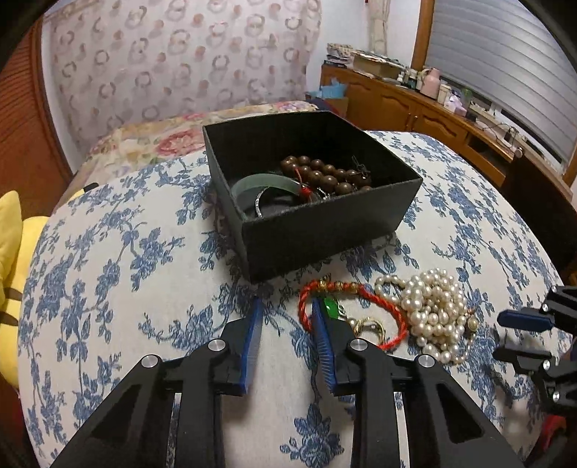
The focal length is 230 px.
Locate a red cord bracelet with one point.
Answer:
(376, 301)

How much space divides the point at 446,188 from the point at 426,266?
155 mm

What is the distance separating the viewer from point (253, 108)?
3.779 feet

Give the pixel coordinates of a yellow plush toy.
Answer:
[8,275]

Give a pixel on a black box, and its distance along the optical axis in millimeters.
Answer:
(325, 231), 127 millimeters

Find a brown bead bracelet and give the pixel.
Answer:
(325,175)

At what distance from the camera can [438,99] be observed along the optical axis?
1098mm

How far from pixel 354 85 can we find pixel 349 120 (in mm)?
326

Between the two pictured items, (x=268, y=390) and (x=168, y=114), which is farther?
(x=168, y=114)

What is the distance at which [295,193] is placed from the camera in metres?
0.18

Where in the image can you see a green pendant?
(331, 307)

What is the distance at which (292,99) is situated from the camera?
6.207 ft

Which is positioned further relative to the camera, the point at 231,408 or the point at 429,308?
the point at 429,308

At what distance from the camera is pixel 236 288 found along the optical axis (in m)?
0.14

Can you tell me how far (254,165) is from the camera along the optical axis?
0.686ft

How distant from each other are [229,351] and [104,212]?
0.21 metres

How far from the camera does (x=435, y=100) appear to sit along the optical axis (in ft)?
3.76

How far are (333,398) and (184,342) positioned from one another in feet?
0.29

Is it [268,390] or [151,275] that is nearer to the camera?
[268,390]

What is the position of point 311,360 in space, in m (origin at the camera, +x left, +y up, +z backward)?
(-0.013, -0.069, -0.109)

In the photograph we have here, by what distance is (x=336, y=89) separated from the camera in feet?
5.14

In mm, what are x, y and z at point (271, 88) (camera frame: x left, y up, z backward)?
(154, 1330, -1742)

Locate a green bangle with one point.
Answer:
(259,184)
